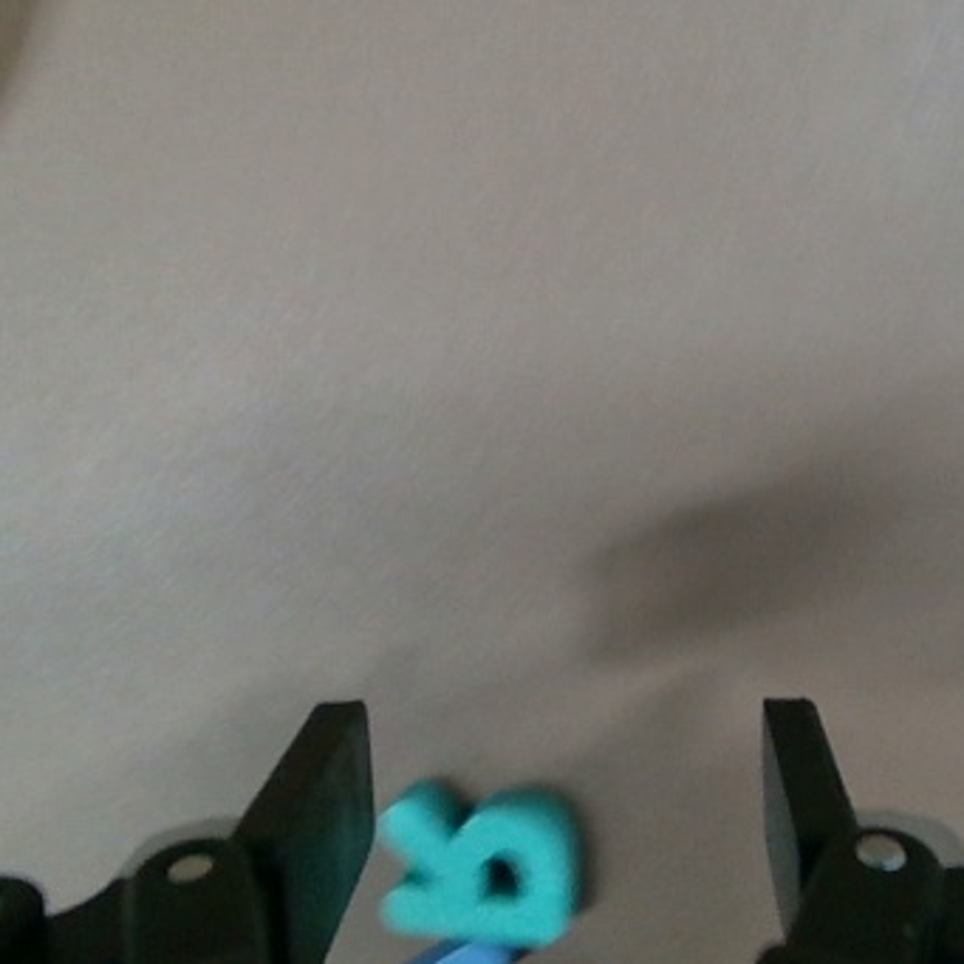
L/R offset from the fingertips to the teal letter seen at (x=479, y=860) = left: 0.02 m
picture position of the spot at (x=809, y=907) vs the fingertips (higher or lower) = lower
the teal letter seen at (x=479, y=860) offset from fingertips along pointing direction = 0.03 m
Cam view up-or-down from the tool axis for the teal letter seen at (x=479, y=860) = down
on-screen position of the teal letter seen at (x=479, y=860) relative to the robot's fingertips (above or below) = below
